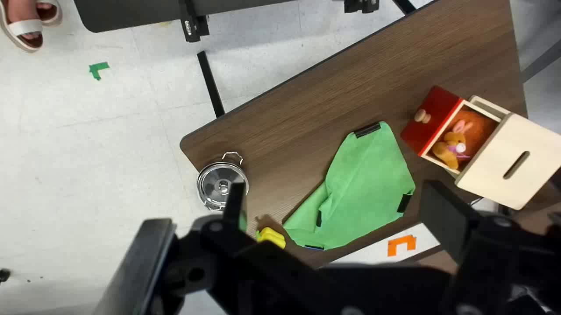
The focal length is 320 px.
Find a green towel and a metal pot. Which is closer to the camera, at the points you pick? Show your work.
Green towel: pixel (355, 200), depth ~ 74.7 cm
Metal pot: pixel (222, 173), depth ~ 63.8 cm
Comparison: 63.8 < 74.7
Closer to the camera: metal pot
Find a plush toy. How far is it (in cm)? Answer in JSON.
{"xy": [449, 149], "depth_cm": 57.5}
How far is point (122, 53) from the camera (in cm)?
127.3
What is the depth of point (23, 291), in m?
1.868
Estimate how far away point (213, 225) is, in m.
0.115
